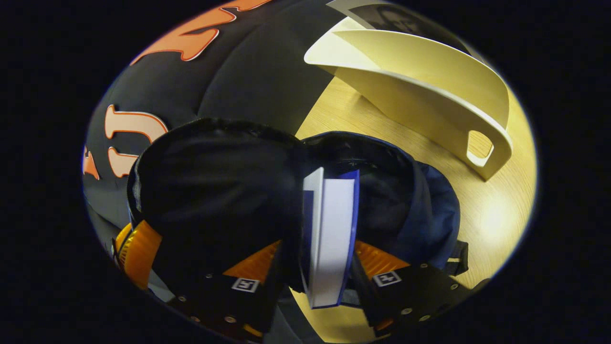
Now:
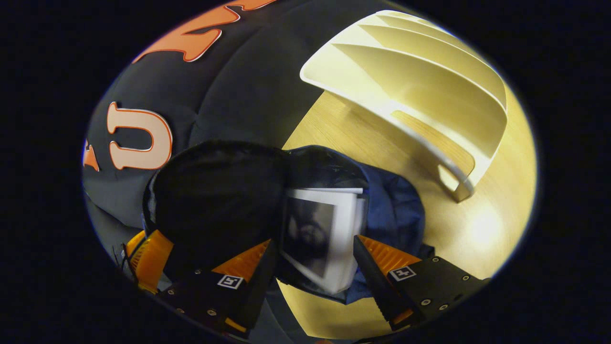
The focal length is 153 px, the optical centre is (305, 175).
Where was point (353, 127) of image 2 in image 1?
[362, 117]
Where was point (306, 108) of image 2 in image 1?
[309, 105]
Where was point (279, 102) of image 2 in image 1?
[281, 99]
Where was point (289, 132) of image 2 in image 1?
[294, 129]
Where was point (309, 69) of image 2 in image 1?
[313, 53]
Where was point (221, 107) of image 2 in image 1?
[221, 106]
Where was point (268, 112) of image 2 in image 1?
[270, 110]
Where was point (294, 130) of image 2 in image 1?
[299, 128]
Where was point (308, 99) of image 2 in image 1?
[311, 96]
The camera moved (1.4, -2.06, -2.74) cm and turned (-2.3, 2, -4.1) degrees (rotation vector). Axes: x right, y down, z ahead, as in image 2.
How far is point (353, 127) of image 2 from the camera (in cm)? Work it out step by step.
Same point in image 1: (362, 117)
Lens distortion: too large to triangulate
Depth ≈ 30.9 cm
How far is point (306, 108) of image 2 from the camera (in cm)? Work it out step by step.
Same point in image 1: (309, 105)
Lens distortion: too large to triangulate
Depth ≈ 45.0 cm
